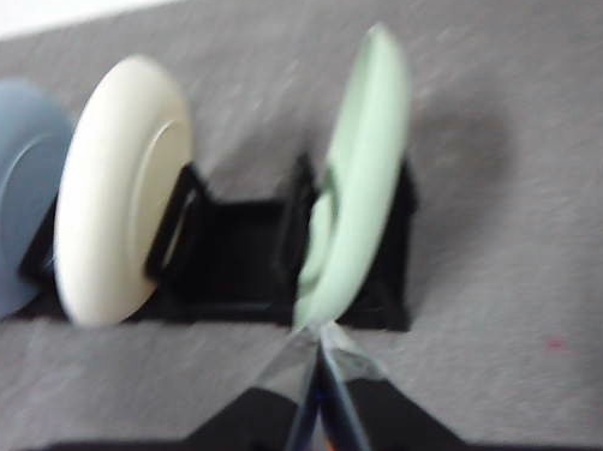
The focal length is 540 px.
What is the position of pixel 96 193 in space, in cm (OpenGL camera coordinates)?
(-11.6, 1.8, -31.3)

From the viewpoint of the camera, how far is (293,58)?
0.61 metres

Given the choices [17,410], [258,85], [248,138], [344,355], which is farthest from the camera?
[258,85]

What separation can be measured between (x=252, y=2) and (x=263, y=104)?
0.21 meters

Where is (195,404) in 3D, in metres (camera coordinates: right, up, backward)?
(-0.078, -0.132, -0.400)

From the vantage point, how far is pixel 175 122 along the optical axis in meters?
0.39

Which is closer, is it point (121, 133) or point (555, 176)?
point (121, 133)

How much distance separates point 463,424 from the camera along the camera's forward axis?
33.0 cm

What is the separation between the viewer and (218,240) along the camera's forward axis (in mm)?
482

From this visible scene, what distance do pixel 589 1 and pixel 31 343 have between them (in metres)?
0.60

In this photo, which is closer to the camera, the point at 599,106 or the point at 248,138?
the point at 599,106

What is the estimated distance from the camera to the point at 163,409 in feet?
1.33

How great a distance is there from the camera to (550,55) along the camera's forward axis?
0.48 m

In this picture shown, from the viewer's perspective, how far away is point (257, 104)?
23.05 inches

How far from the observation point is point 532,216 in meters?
0.40

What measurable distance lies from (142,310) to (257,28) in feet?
1.29

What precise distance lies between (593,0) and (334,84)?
0.25m
